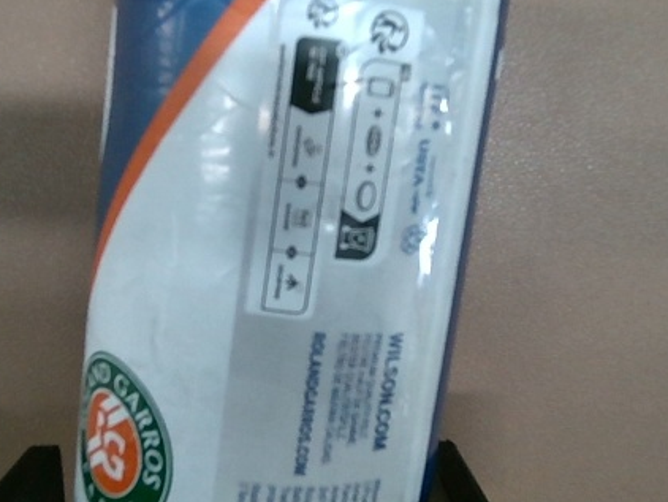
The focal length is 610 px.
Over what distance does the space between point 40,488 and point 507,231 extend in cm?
12.8

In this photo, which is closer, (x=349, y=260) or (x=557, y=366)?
(x=349, y=260)

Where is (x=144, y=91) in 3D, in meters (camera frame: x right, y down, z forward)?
(-0.030, -0.026, 0.095)

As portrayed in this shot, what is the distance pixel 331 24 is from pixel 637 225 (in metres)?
0.11

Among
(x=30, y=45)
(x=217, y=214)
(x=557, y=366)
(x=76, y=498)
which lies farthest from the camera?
(x=557, y=366)

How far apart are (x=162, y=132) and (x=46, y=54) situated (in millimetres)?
73

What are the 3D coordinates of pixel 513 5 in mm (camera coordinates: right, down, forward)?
(45, -61, 154)

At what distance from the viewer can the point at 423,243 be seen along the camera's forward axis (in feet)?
0.34

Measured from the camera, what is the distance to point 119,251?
0.10 metres

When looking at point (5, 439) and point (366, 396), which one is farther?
point (5, 439)

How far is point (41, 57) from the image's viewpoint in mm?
144

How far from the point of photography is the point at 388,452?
108 mm

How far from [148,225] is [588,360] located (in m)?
0.13

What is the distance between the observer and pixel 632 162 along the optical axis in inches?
6.43

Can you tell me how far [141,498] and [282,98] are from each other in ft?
0.23

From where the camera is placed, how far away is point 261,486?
0.10 m

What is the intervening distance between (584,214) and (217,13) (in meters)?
0.11

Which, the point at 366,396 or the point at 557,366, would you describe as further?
the point at 557,366

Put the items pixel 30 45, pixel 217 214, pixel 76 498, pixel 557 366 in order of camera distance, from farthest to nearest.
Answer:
pixel 557 366
pixel 30 45
pixel 76 498
pixel 217 214

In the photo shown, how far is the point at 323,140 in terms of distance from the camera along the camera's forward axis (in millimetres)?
93

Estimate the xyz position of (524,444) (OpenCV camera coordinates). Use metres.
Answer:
(0.052, 0.053, 0.174)

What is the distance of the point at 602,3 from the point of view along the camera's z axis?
0.16 meters

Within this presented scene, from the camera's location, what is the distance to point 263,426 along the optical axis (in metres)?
0.10
